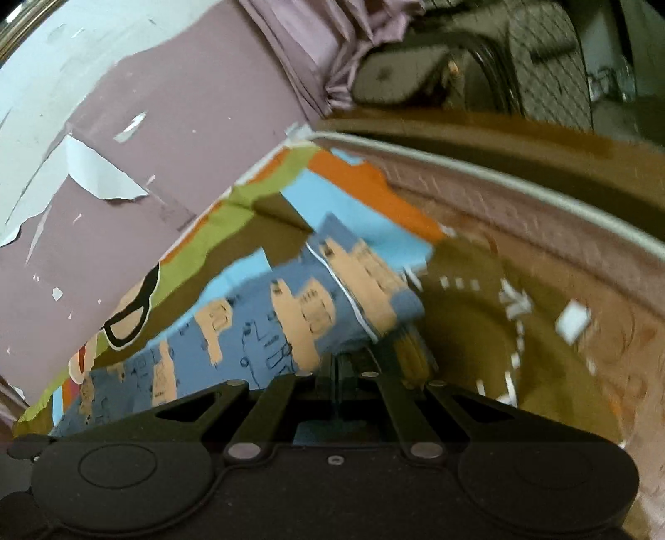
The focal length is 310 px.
**From the camera, how far is the spot at 528,358 (centimetres)?**
13 cm.

**How far is the spot at 87,373 from me, looking through this camera (centimetres)?**
34 cm.

**The spot at 361,165 vs the spot at 538,173, which is nearer the lens?**
The spot at 538,173.

**How far away does the spot at 286,148 sit from the point where this was shot (centimetres)?**
40 cm.

